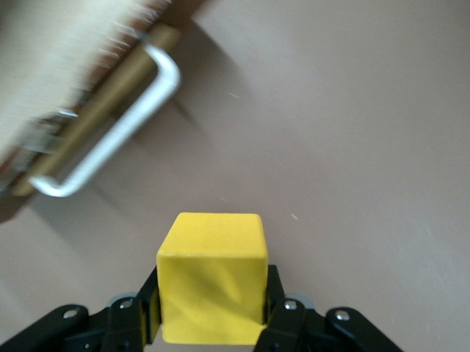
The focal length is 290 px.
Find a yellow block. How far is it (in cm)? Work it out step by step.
Position in the image: (212, 275)
Edge pixels: (158, 279), (267, 279)
Apparent size = 267 - 158 = 109 px
True size ≈ 5.2 cm
Distance = focal length * true size / apparent size = 290 * 5.2 / 109 = 13.8 cm
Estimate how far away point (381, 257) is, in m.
0.407
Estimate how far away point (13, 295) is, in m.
0.444
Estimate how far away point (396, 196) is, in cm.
39.3
